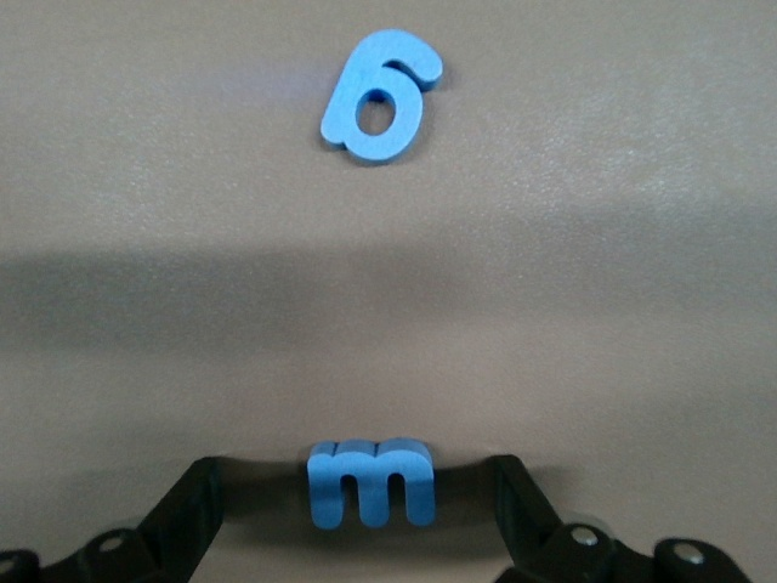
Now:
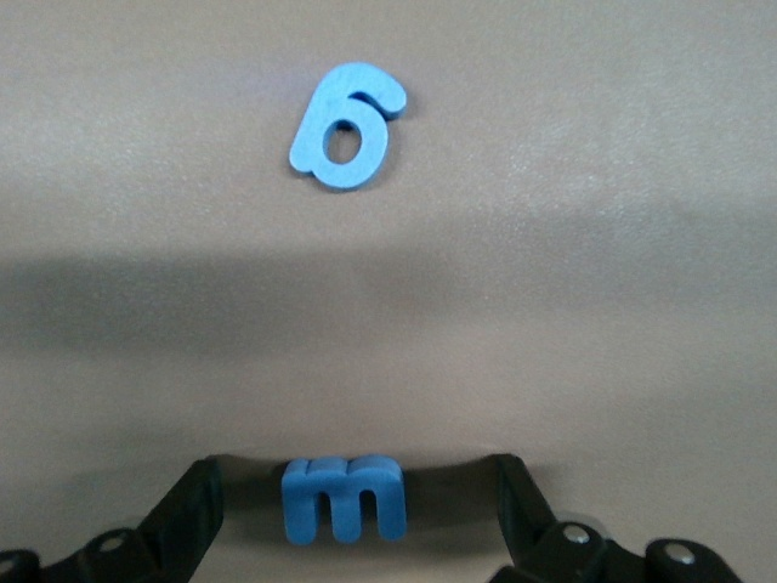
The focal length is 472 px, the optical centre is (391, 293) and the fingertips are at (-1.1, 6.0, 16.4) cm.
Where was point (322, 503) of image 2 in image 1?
[348, 487]
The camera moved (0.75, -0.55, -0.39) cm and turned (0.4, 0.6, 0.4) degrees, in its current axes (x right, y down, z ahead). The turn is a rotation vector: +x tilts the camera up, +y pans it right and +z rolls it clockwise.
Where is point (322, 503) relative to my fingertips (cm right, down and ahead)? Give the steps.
Match in image 1: (348, 487)
Lens distortion: small
Corrected for the turn = (348, 487) rotated by (-0.4, -0.6, -0.4) degrees = (344, 491)
Shift in x = 344 - 322 = 22 px
Pixels from centre = 344 - 391 = -47 px
Depth = (focal length * move right - pixels from centre * move ahead) / shift = (472 * 0.75 - (-47) * (-0.39)) / 22 = (354 - 18.33) / 22 = 335.67 / 22 = 15.3 cm
Right of the camera = (x - centre x) * depth / focal length = (322 - 391) * 15.3 / 472 = -2.2 cm
Down from the camera = (y - centre y) * depth / focal length = (503 - 293) * 15.3 / 472 = 6.8 cm
Offset = (right, down, depth) - fingertips = (-2.2, 6.8, 15.3) - (-1.1, 6.0, 16.4) = (-1.1, 0.8, -1.1) cm
Is that point where the fingertips would close? yes
